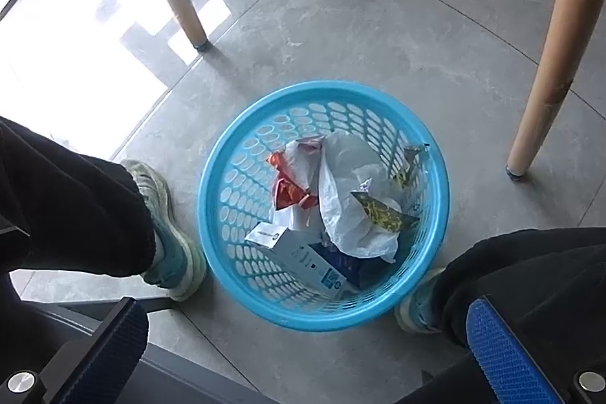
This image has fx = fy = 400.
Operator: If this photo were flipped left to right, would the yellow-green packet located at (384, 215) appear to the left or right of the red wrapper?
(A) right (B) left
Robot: B
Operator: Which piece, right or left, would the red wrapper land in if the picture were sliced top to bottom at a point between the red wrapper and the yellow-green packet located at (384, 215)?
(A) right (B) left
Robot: B
